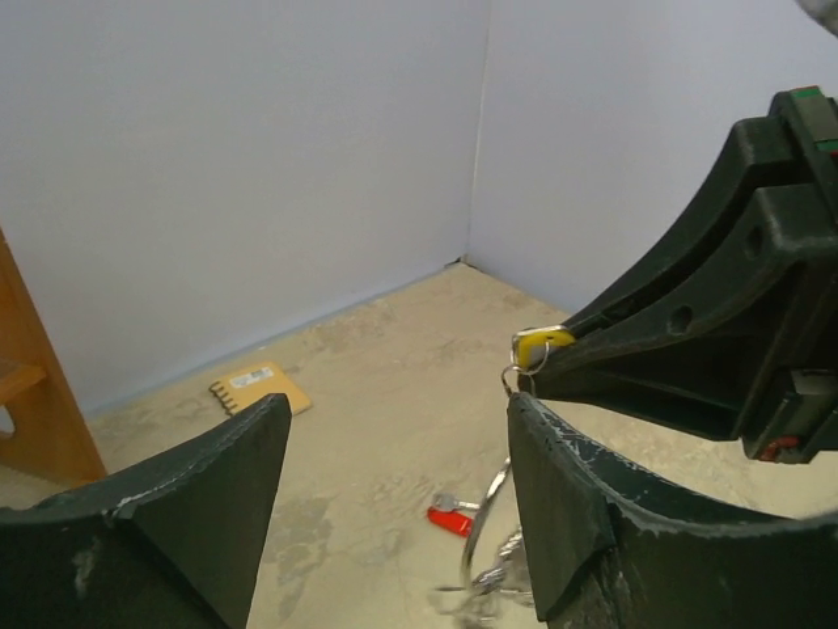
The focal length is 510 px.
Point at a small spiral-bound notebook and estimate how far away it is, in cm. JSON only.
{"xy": [242, 387], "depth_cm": 60.9}
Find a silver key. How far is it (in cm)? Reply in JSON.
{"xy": [443, 501], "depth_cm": 49.6}
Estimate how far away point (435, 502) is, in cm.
49.5
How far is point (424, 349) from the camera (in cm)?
71.0
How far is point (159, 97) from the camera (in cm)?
52.4
